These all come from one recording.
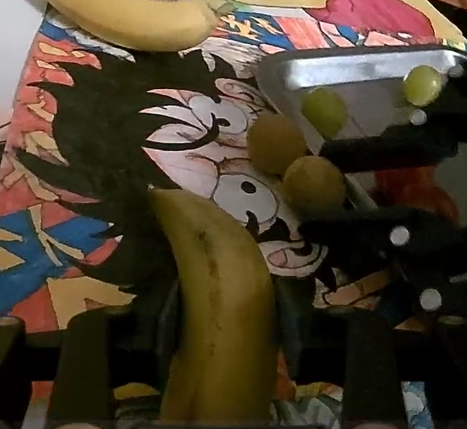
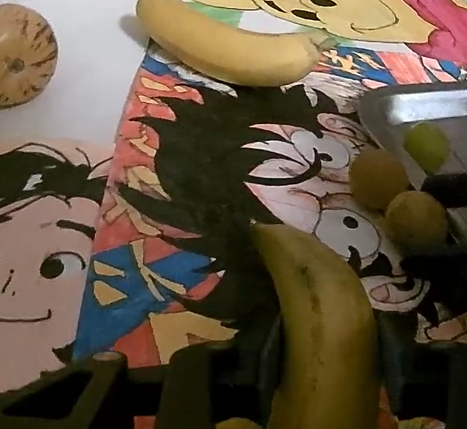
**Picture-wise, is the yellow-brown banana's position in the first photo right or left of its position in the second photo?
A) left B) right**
A

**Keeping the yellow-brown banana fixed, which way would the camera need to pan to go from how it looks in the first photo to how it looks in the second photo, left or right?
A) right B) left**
B

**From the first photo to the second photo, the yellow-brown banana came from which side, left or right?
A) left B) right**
A

